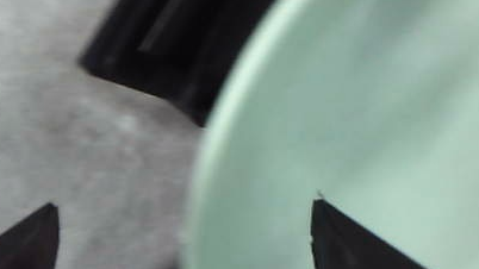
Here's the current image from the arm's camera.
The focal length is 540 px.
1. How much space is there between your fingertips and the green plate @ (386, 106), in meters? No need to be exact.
0.07
